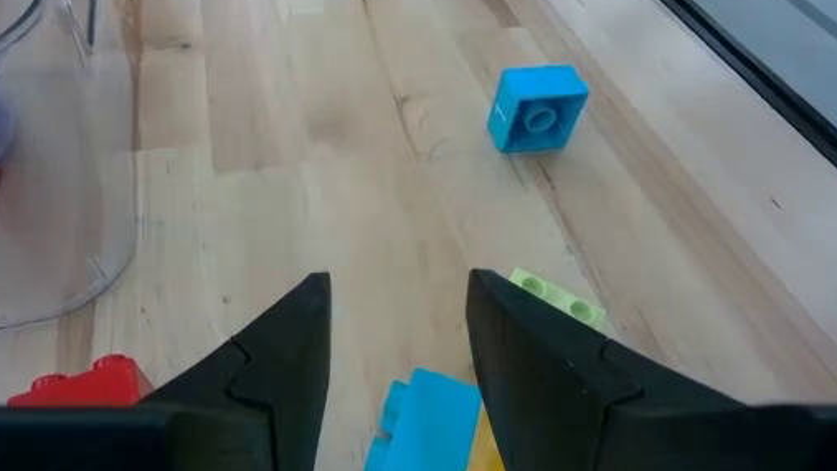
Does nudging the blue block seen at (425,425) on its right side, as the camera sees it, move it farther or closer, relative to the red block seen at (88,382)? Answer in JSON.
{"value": "closer"}
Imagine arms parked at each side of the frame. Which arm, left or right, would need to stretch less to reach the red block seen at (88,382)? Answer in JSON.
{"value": "left"}
